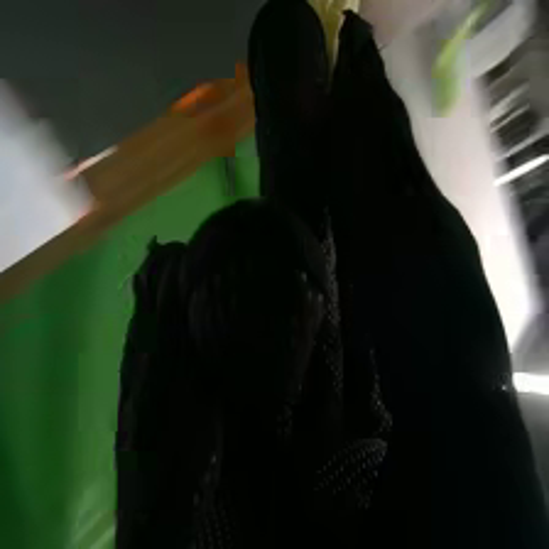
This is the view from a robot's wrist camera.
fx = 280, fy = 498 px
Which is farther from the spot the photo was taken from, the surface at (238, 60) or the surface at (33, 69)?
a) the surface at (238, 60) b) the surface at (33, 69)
a
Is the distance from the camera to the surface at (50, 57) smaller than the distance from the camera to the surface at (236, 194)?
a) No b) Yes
b
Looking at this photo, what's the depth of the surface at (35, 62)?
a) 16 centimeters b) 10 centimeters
a
